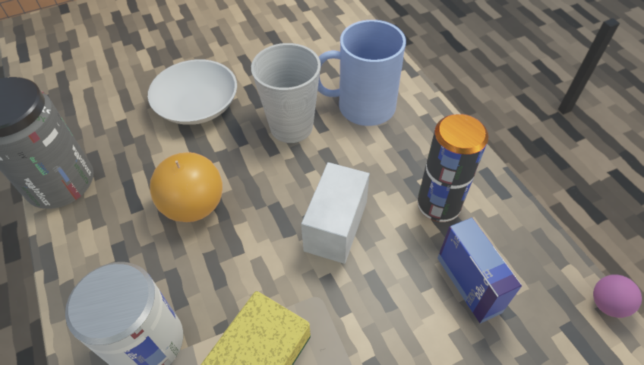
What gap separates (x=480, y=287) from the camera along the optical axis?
0.49 metres

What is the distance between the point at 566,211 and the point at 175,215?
1.50 m

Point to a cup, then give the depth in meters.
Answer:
(288, 103), 0.591 meters

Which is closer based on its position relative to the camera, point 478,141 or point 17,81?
point 478,141

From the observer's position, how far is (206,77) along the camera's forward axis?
0.72 metres

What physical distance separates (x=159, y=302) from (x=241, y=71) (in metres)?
0.42

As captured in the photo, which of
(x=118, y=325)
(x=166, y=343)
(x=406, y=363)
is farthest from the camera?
(x=406, y=363)

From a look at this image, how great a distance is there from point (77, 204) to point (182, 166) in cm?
16.5

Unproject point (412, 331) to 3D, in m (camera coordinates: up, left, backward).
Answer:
(-0.153, -0.094, -0.512)

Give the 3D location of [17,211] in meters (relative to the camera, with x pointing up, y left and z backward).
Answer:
(-0.101, 1.048, -1.707)

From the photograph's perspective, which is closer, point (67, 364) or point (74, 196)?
point (67, 364)

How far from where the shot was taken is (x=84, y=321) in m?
0.41

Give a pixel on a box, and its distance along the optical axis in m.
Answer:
(335, 212), 0.526 m

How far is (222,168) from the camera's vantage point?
25.22 inches

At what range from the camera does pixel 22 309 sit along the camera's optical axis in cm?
149.9

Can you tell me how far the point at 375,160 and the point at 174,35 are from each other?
0.40 m

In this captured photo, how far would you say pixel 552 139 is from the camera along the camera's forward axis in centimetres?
186.4

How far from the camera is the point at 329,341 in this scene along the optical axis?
50.5 cm

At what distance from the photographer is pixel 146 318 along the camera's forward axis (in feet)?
1.35
